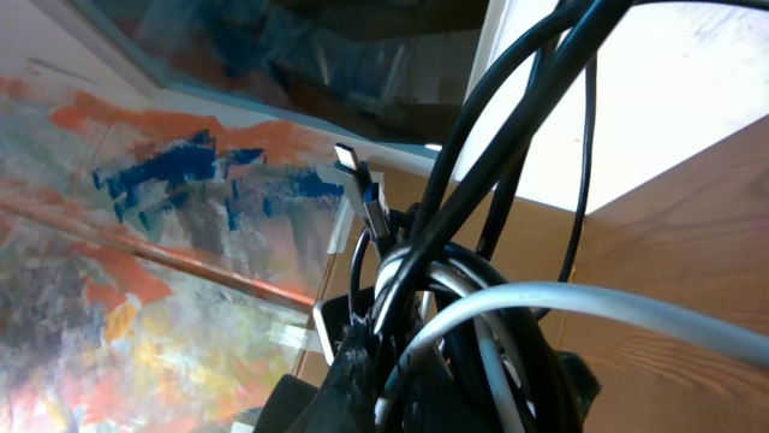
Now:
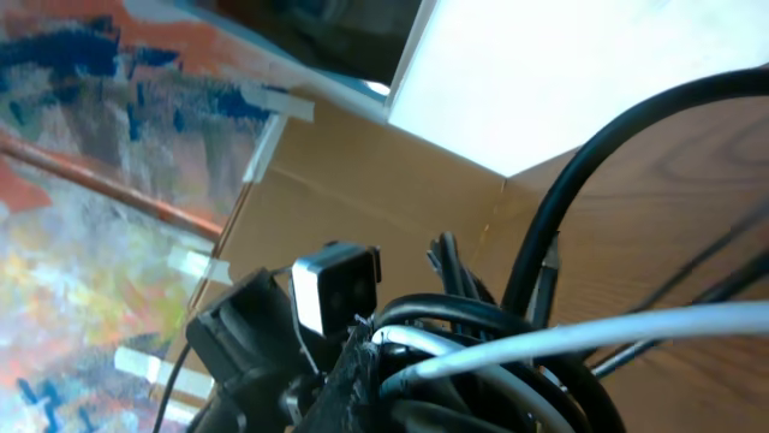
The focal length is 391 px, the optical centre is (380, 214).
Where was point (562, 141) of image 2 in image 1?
[639, 172]
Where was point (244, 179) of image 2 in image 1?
[329, 251]
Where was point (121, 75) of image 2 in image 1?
[219, 175]
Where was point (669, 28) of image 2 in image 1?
[730, 52]
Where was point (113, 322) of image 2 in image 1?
[227, 398]
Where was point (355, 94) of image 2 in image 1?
[419, 159]
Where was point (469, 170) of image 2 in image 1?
[543, 212]
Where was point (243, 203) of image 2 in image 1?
[330, 274]
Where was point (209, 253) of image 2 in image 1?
[305, 324]
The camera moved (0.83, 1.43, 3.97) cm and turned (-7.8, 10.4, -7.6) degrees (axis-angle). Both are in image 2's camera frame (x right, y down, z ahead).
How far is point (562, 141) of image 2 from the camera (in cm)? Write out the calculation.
In image 1: (639, 172)
Lens distortion: small
Corrected for the turn = (639, 172) rotated by (7.8, -10.4, 7.6) degrees = (557, 152)
Parallax in y = 152 - 141 = 11 px
Pixels from centre = 152 - 214 = -62 px
Depth = (focal length × move down - pixels from centre × move ahead) / parallax = (391 × 1.43 - (-62) × 3.97) / 11 = (559.13 - (-246.14)) / 11 = 805.27 / 11 = 73.2 cm
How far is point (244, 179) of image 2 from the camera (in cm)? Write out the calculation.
In image 1: (329, 251)
Lens distortion: small
Corrected for the turn = (329, 251) rotated by (7.8, -10.4, 7.6) degrees = (253, 186)
Parallax in x = 253 - 244 = 9 px, too small to triangulate
Estimated depth ≈ 96.0 cm
